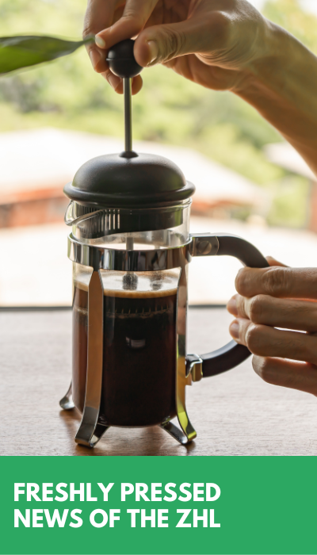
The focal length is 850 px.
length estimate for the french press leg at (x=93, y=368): 11.1 centimeters
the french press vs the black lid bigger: the french press
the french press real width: 12.3 centimeters
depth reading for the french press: 53.8 centimeters
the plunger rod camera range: 53.8 centimeters
